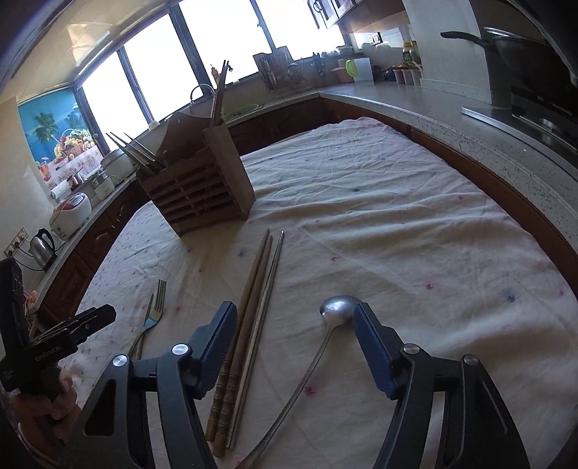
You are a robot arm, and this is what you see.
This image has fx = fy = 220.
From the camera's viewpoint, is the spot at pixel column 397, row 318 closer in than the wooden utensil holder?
yes
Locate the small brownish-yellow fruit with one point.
not found
